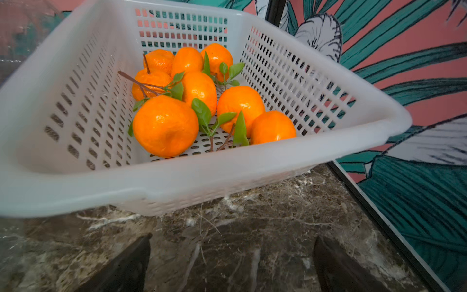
**Question:** In a straight line, how far is the white basket at pixel x=67, y=101 from the fingertips?
**Answer:** 132 millimetres

